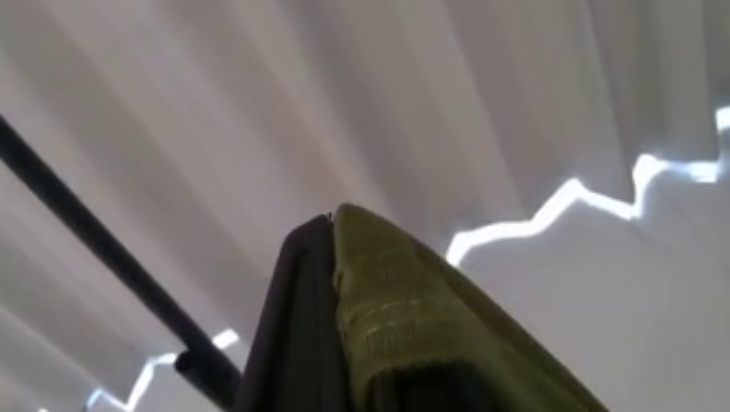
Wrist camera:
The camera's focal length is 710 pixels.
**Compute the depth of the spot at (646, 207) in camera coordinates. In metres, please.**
1.47 m

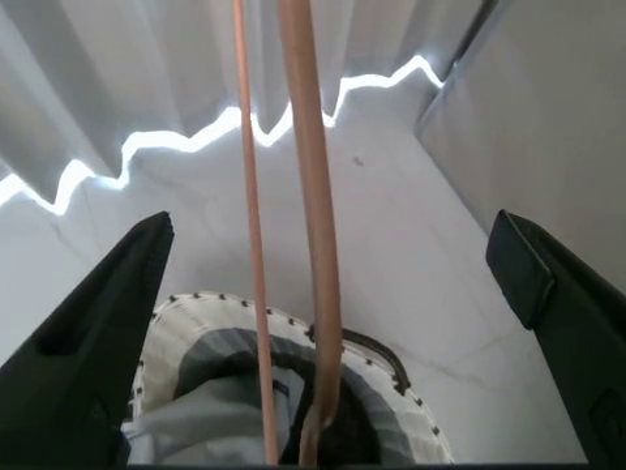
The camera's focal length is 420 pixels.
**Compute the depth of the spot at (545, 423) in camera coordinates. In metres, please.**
0.98 m

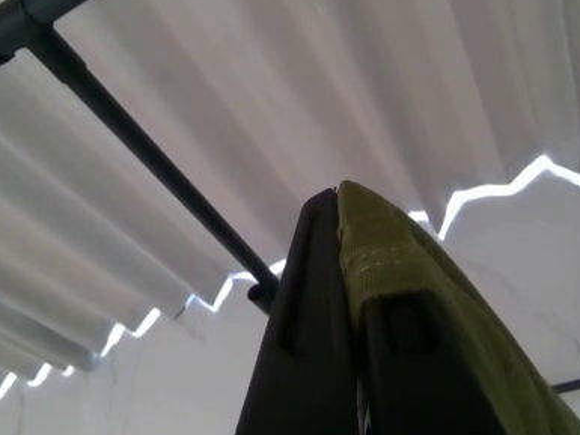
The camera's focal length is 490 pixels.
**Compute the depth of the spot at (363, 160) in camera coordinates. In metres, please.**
1.32 m

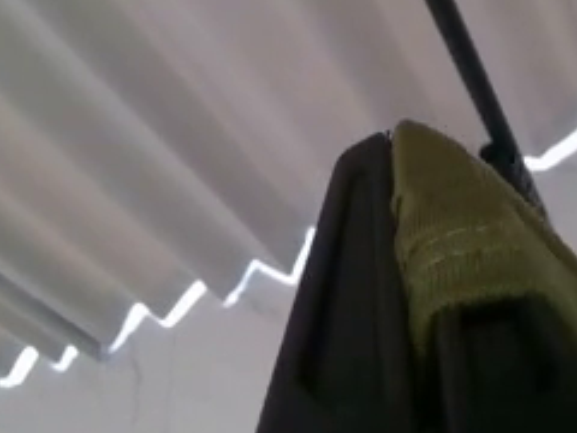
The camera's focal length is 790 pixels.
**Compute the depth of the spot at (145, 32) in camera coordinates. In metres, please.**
1.39 m

